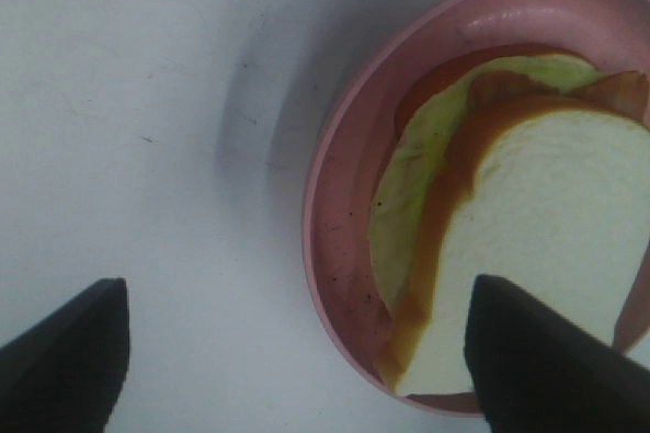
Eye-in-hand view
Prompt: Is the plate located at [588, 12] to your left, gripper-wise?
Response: no

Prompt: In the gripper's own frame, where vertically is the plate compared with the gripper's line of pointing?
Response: Measured in the wrist cam image, the plate's vertical distance from the end effector's aim line is 0.053 metres up.

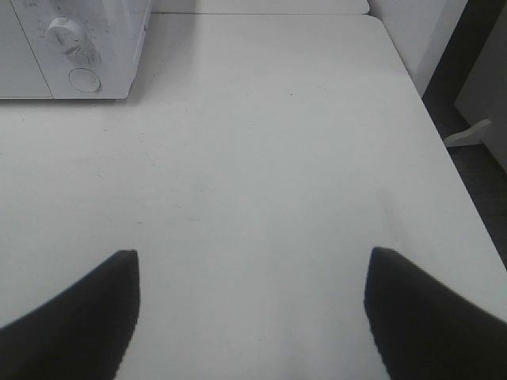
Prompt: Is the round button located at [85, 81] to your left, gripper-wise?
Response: yes

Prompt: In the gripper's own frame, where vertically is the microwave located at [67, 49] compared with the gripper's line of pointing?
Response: Measured in the wrist cam image, the microwave's vertical distance from the end effector's aim line is 0.045 metres up.

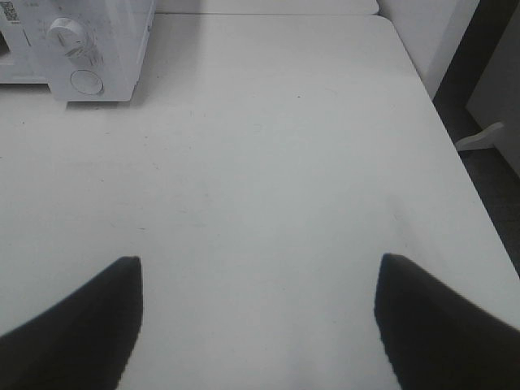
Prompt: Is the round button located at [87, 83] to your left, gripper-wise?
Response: yes

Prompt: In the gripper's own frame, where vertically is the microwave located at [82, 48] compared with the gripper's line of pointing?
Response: Measured in the wrist cam image, the microwave's vertical distance from the end effector's aim line is 0.047 metres up.

